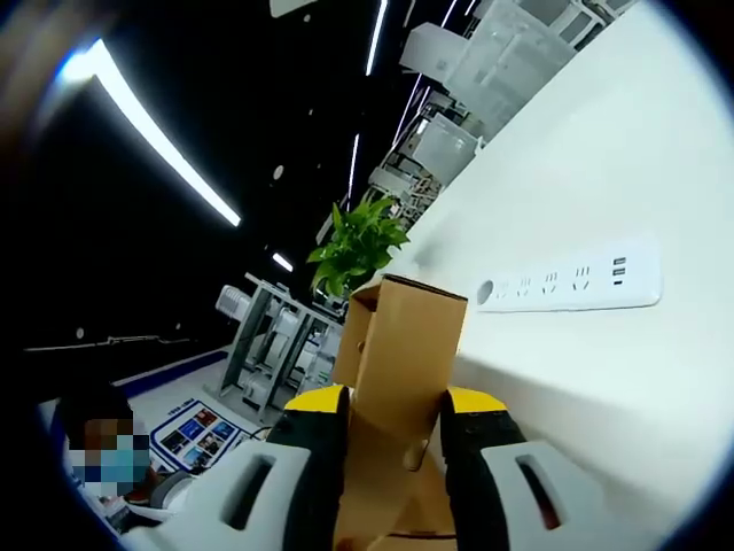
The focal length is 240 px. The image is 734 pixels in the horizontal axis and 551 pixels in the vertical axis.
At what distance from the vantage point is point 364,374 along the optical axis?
3.65 inches

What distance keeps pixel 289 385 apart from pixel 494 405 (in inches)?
162.86

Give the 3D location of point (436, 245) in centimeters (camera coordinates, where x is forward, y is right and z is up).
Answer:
(75.9, 16.3, 11.1)

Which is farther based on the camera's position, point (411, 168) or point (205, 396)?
point (411, 168)

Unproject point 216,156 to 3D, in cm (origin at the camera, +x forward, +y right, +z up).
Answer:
(174.2, -169.3, 123.2)

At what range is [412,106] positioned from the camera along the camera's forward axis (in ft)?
14.322

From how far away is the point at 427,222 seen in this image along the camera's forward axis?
113.3 centimetres

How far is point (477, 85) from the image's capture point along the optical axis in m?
0.569

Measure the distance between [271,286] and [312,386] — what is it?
1.157 m

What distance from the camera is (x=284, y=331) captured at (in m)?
2.465

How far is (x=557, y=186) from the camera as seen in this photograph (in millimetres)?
250

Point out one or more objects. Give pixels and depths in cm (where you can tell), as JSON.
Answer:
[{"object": "white power strip", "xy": [574, 281], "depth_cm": 17.8}, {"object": "green potted plant", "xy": [361, 247], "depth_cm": 67.1}, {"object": "table", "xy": [608, 149]}]

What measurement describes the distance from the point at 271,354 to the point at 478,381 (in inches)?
166.48

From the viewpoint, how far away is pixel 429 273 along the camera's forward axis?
26.49 inches

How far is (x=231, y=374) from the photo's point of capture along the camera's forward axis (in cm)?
233.5

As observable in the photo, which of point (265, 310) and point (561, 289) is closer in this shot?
point (561, 289)

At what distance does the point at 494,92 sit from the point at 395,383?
2.873ft

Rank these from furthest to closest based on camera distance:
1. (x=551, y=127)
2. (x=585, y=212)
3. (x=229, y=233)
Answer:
(x=229, y=233) → (x=551, y=127) → (x=585, y=212)
